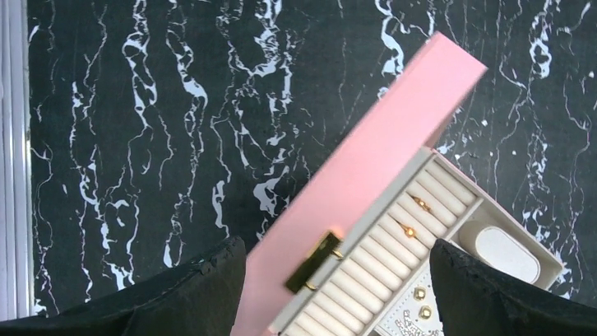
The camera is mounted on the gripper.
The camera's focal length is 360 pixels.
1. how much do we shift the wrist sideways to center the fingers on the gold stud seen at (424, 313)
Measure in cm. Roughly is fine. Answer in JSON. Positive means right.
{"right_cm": 8}
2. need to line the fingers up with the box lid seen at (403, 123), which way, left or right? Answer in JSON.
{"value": "right"}
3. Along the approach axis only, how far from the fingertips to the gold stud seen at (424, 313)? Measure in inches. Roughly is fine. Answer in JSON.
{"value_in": 2}
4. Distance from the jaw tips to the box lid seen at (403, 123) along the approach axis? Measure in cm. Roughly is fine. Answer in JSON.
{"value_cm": 4}
